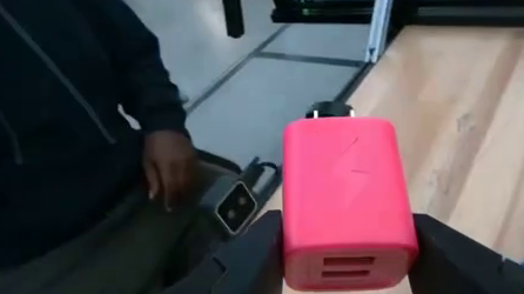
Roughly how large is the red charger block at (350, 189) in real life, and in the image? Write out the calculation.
Actual size: about 4.4 cm
Endpoints: (350, 118), (350, 289)
Apparent size = 289 - 118 = 171 px
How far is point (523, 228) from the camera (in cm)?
31.5
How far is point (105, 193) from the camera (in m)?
0.466
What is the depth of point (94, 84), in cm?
45.5
